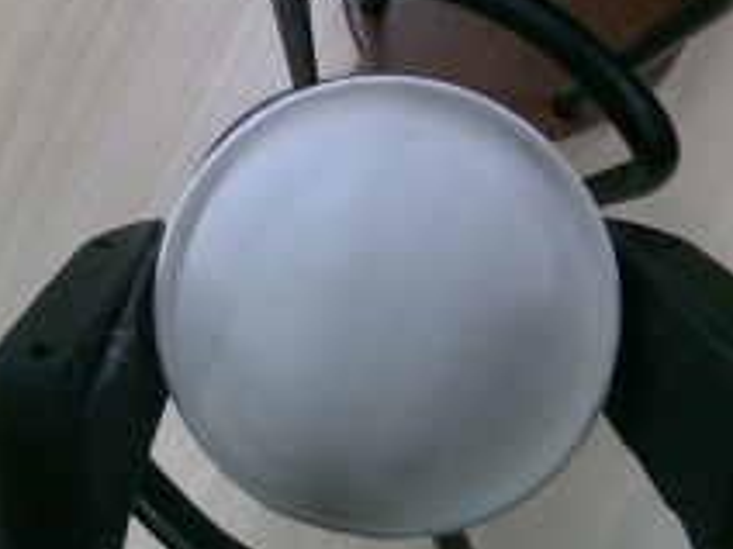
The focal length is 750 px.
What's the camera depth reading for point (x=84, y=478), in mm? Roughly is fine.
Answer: 70 millimetres.
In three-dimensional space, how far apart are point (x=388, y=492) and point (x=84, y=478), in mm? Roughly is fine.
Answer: 33 millimetres.
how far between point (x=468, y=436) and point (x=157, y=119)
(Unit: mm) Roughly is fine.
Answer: 174 millimetres.
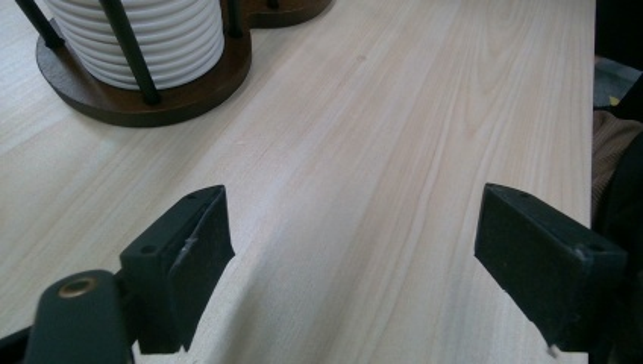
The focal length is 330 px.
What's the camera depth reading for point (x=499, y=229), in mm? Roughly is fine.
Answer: 84 millimetres.
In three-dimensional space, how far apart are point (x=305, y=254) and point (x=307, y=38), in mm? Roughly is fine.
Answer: 144 millimetres.
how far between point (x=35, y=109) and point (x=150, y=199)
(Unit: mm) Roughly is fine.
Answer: 78 millimetres.
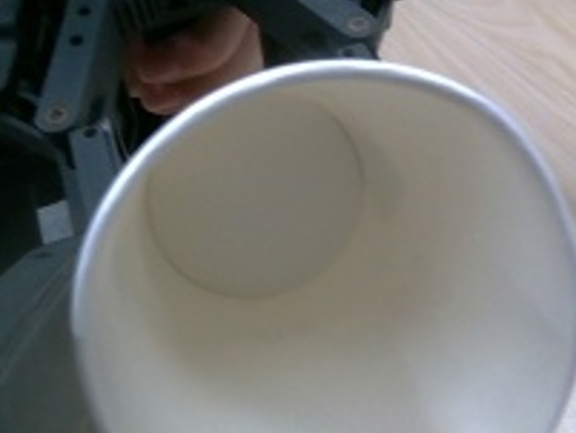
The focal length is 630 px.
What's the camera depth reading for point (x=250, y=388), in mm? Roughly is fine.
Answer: 121 millimetres.
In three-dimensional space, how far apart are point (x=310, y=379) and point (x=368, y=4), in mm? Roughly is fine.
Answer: 100 millimetres.
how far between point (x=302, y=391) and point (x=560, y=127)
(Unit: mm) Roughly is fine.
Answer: 233 millimetres.
